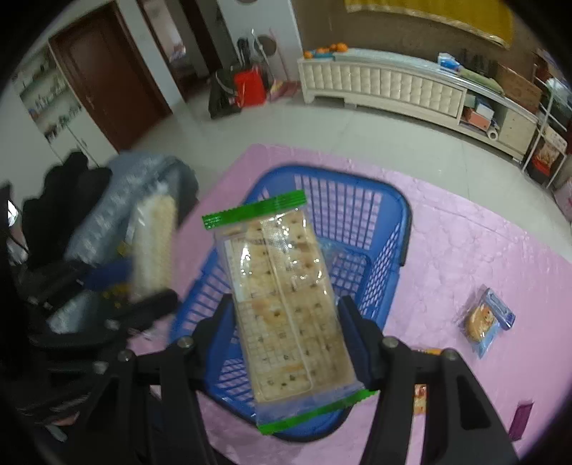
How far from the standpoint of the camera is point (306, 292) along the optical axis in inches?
3.85

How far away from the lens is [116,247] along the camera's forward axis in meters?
0.482

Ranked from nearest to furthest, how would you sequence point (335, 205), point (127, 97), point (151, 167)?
point (335, 205), point (151, 167), point (127, 97)

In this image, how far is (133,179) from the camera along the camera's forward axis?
0.581 meters

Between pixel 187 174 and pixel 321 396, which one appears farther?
pixel 187 174

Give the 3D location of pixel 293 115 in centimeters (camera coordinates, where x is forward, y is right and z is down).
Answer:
(133.6, 4.4, -89.2)

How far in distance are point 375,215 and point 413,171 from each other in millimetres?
891

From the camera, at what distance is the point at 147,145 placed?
1739mm

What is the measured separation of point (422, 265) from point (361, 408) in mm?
223

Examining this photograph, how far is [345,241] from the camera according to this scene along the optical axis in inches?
11.93

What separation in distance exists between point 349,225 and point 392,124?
1232 mm

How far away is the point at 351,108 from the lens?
1258 millimetres

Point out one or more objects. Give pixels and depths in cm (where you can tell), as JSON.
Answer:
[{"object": "blue-wrapped cookie", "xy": [486, 322]}, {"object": "basket", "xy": [400, 229], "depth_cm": 17.8}, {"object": "green-edged cracker packet", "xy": [286, 300], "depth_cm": 9.5}]

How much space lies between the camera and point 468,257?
269mm

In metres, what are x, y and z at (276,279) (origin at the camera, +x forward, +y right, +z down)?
(0.099, -0.005, 0.016)

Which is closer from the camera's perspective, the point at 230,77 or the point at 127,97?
the point at 230,77

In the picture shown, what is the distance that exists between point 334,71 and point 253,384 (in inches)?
61.93

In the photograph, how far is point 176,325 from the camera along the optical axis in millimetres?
173
